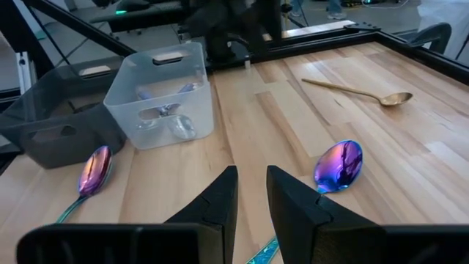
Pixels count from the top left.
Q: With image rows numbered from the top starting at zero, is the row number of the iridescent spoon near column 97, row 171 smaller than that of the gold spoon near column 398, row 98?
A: no
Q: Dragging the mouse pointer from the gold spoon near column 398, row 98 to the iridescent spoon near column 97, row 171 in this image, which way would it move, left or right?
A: left
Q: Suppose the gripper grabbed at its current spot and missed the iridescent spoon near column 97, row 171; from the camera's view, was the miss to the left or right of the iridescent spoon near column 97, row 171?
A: right
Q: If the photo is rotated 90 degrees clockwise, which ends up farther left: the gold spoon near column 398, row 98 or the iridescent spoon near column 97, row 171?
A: the iridescent spoon
